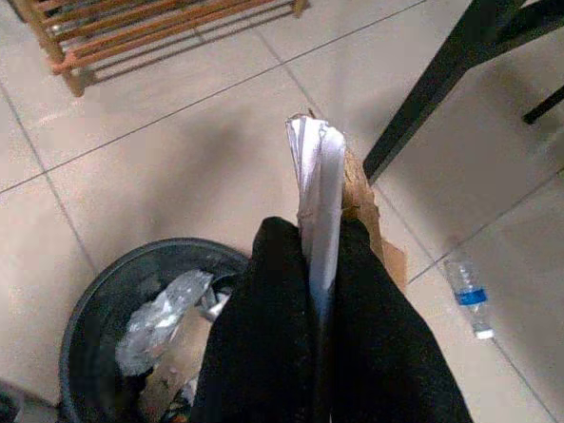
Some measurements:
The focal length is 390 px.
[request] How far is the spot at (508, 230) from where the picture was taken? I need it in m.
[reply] 0.787 metres
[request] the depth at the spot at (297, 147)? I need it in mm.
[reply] 94 millimetres
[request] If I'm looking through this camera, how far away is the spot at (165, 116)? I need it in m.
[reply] 0.767 metres
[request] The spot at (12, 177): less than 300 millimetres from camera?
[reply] no
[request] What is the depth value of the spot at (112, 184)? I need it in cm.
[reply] 70.7 centimetres
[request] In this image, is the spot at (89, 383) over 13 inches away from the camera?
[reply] yes
